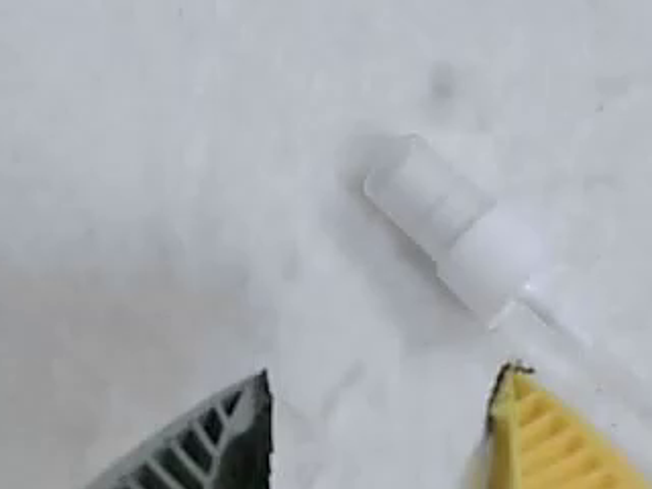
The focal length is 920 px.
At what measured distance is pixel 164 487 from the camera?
107mm

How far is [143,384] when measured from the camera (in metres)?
0.198

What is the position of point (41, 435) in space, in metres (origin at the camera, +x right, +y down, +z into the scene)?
(-0.060, 0.040, 0.195)

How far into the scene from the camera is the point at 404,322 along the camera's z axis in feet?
0.656

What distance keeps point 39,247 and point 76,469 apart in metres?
0.050

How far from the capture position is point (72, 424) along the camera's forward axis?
0.195 metres

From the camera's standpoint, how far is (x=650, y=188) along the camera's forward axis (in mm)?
207

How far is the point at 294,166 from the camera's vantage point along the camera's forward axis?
0.696 ft

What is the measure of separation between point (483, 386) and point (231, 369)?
0.054 meters

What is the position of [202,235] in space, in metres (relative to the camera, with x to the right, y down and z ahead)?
(-0.028, -0.002, 0.208)

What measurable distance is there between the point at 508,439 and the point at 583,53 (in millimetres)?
128

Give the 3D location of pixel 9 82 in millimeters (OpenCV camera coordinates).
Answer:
(-75, -38, 221)

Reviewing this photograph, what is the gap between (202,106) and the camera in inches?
8.57

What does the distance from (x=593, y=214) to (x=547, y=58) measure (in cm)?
4.0

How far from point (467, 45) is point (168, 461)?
14.1 centimetres

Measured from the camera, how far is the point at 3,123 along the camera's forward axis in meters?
0.218

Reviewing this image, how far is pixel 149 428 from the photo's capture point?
7.66 inches

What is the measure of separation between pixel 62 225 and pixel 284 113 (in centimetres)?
5.7
